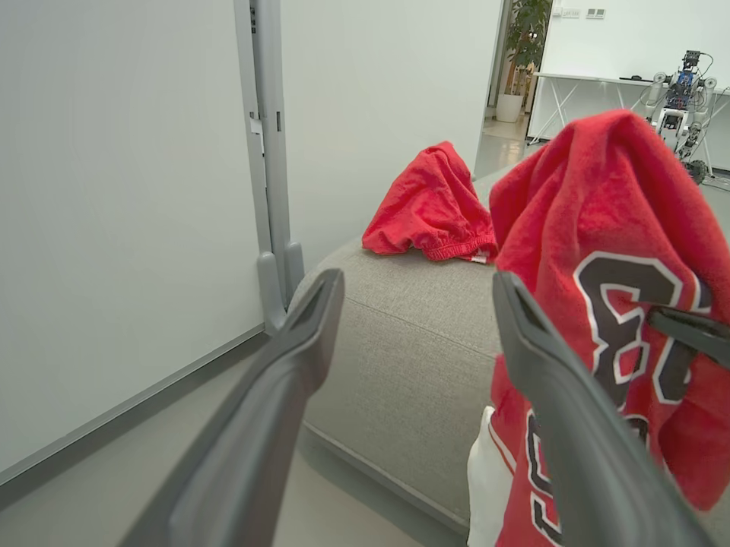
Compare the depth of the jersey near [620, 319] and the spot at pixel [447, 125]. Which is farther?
Ranking the jersey near [620, 319] and the spot at pixel [447, 125] by depth, the farther comes out as the spot at pixel [447, 125].
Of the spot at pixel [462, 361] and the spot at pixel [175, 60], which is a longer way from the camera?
Measured from the camera, the farther of the spot at pixel [462, 361] and the spot at pixel [175, 60] is the spot at pixel [175, 60].
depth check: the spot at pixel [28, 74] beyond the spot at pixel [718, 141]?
No.
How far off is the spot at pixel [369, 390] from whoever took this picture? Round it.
As far as I can tell, the spot at pixel [369, 390] is 17 in from the camera.
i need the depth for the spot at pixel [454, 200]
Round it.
In this image, the depth of the spot at pixel [454, 200] is roughly 19 in.
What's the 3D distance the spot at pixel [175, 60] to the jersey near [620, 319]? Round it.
Measured point to point, the spot at pixel [175, 60] and the jersey near [620, 319] are 24 in apart.
